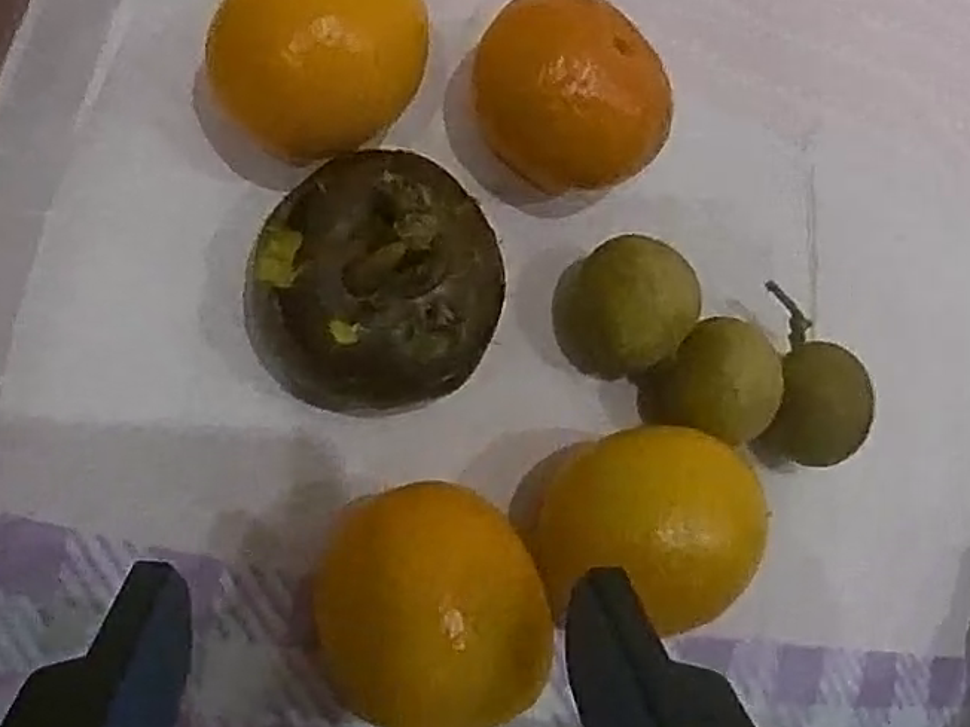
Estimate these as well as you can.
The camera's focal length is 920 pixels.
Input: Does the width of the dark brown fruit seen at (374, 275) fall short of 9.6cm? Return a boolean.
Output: true
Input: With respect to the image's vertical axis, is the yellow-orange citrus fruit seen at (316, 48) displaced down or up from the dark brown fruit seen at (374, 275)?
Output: up
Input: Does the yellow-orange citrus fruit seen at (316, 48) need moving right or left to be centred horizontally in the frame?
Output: right
